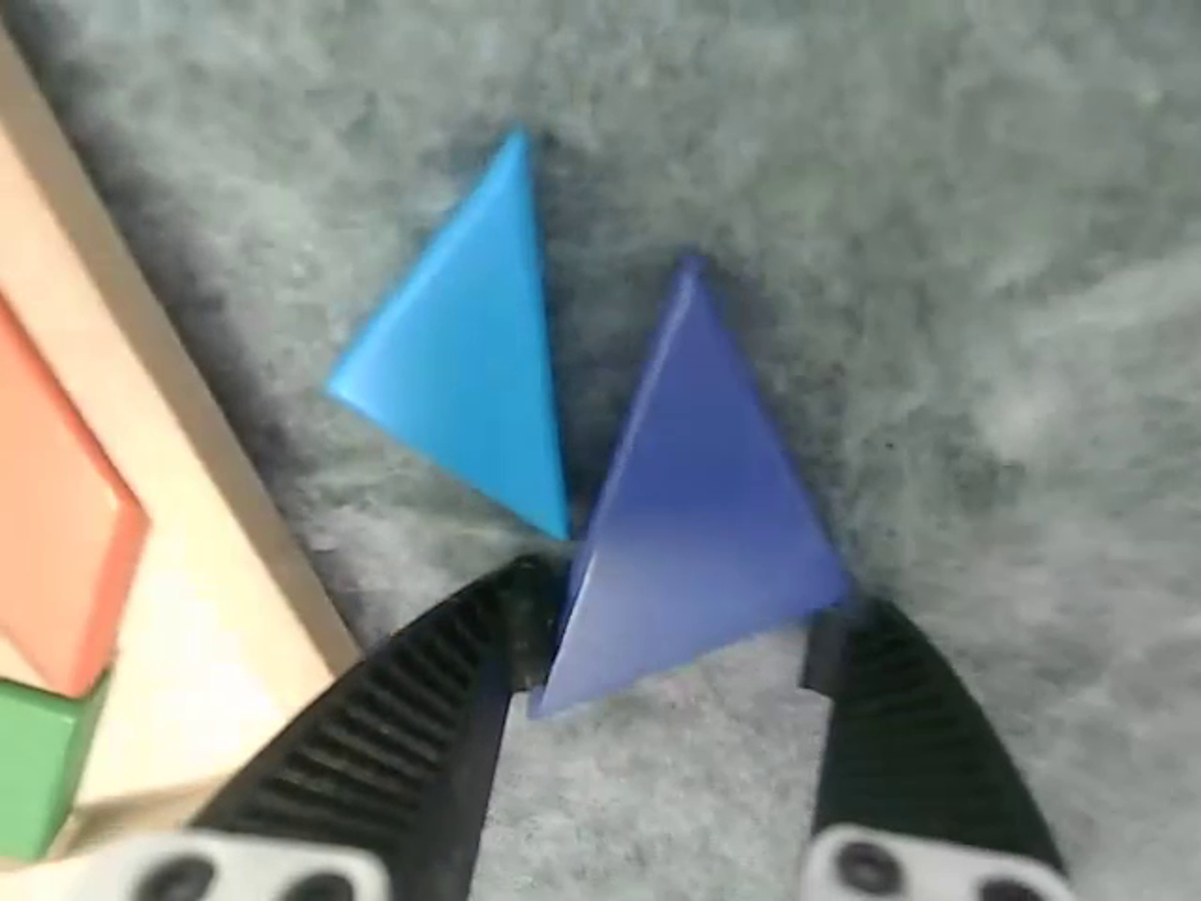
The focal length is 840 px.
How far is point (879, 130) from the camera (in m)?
0.088
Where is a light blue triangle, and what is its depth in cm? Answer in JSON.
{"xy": [460, 365], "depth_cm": 9.4}
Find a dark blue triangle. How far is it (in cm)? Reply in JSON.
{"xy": [685, 507], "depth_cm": 10.0}
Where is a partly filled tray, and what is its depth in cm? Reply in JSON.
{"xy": [207, 507], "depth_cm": 10.2}
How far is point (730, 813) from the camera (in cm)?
13.8
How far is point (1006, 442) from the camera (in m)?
0.105
